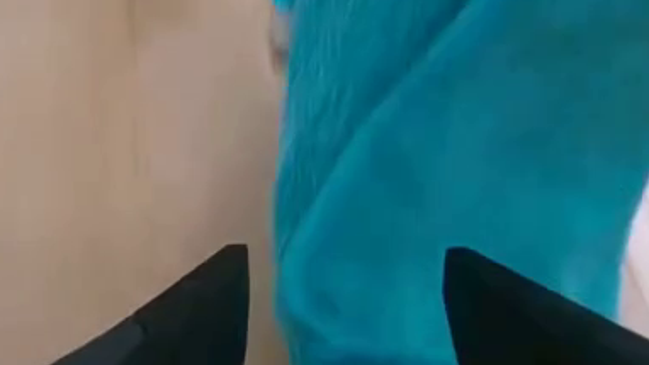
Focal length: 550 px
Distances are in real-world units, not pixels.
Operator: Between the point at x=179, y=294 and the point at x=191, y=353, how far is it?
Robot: 1.1 centimeters
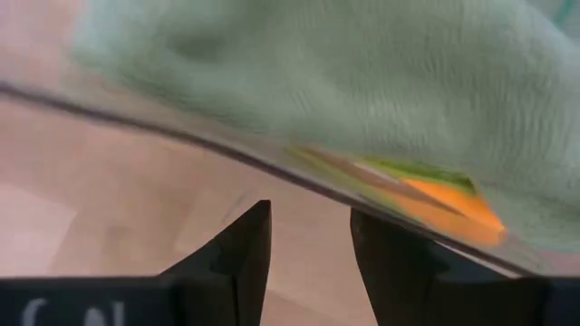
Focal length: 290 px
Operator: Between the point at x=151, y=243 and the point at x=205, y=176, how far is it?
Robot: 4.4 centimeters
